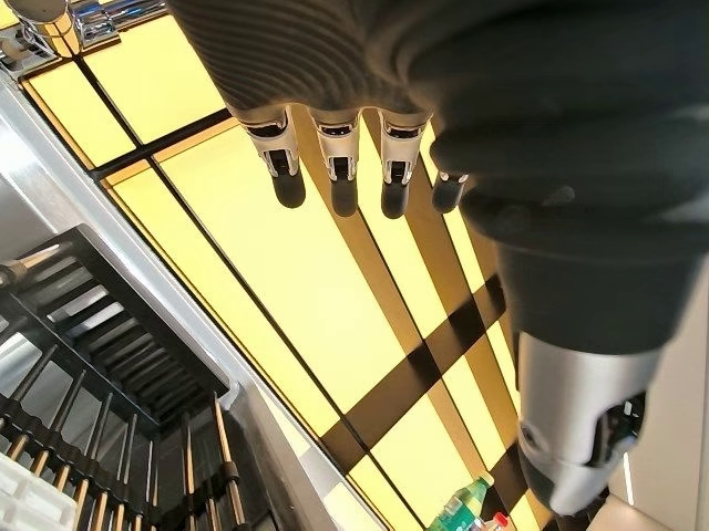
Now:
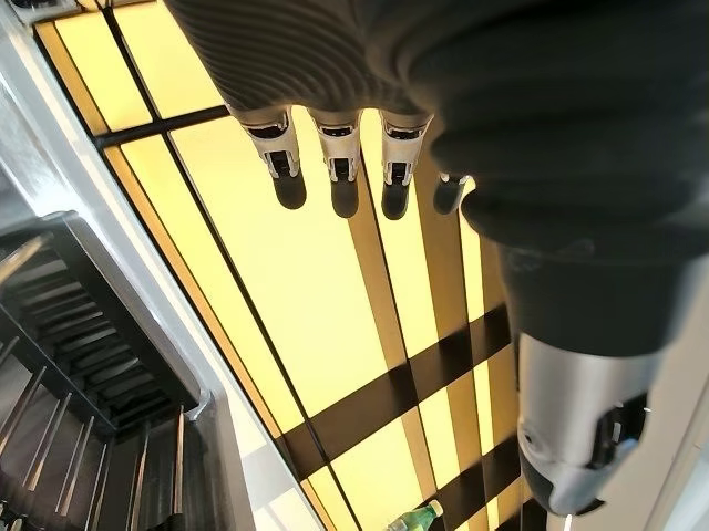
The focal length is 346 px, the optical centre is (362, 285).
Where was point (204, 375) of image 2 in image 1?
[230, 367]
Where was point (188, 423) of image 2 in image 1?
[225, 411]
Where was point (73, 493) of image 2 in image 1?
[130, 472]
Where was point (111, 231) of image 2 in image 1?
[121, 243]
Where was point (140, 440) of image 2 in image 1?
[182, 431]
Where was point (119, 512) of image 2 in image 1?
[175, 485]
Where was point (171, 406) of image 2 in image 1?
[204, 393]
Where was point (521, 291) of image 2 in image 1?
on the gripper
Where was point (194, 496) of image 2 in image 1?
[242, 462]
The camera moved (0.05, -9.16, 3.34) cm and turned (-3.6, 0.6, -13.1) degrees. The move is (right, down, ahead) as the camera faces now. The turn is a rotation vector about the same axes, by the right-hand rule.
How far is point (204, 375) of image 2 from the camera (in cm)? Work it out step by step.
Same point in image 1: (230, 367)
Lens distortion: small
Without the rotation = (230, 367) rotated by (3.6, -0.6, 13.1) degrees = (215, 313)
Disparity in y = 313 - 375 = -62 px
Pixels from centre = 313 - 285 = 28 px
Depth = (focal length · move down - pixels from centre · move ahead) / disparity = (346 · (-9.16) - 28 · 3.34) / (-62) = (-3169.36 - 93.52) / (-62) = -3262.88 / (-62) = 52.6 cm
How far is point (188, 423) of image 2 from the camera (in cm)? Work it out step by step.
Same point in image 1: (225, 411)
Lens distortion: small
Without the rotation = (225, 411) rotated by (3.6, -0.6, 13.1) degrees = (201, 354)
Disparity in y = 354 - 423 = -69 px
Pixels from centre = 354 - 285 = 69 px
Depth = (focal length · move down - pixels from centre · move ahead) / disparity = (346 · (-9.16) - 69 · 3.34) / (-69) = (-3169.36 - 230.46) / (-69) = -3399.82 / (-69) = 49.3 cm
